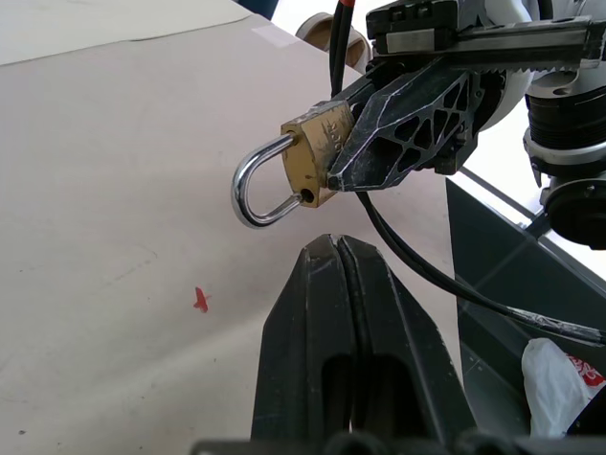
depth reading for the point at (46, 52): 0.305 m.
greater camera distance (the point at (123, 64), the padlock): The point at (123, 64).
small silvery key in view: No.
